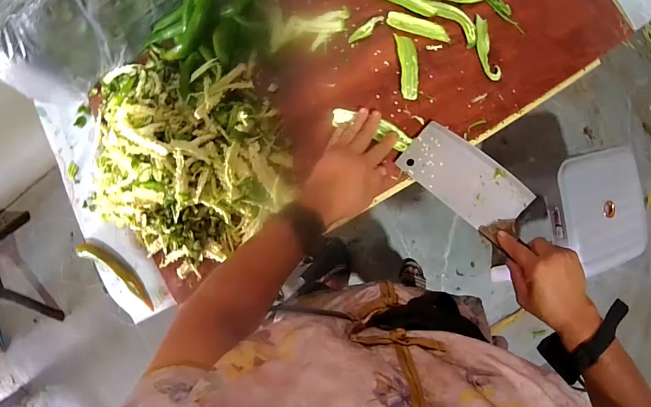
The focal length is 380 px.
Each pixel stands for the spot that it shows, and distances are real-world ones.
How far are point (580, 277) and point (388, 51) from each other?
1.329 ft

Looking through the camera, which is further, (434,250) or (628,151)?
(434,250)

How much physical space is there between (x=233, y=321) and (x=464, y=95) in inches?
17.43

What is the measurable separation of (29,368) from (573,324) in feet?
6.107

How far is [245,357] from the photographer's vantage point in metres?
0.249

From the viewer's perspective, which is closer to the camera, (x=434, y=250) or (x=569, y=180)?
(x=569, y=180)

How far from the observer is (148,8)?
46.8 cm

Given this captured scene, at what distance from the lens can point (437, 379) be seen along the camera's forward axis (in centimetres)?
25.2

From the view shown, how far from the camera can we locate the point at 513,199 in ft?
1.450

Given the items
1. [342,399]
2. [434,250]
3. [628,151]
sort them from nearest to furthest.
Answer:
[342,399] < [628,151] < [434,250]

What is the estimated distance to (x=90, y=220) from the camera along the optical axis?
53.7 cm

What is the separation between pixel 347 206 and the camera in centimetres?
46.2

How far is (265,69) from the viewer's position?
54.3 cm

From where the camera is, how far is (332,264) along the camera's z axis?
471mm

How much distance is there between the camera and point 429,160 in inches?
19.60

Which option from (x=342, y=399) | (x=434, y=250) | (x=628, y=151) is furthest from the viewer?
(x=434, y=250)

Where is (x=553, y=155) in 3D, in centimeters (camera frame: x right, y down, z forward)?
(84.1, -16.6, 121.4)

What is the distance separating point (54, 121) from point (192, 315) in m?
0.516

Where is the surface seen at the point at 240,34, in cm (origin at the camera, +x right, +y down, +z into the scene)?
(-12.8, -25.7, 53.1)

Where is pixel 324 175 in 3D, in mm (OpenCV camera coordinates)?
(-1, -34, 465)

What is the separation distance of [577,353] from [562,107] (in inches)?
50.12

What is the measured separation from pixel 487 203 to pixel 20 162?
1713mm

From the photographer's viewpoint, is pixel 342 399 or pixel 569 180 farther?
pixel 569 180
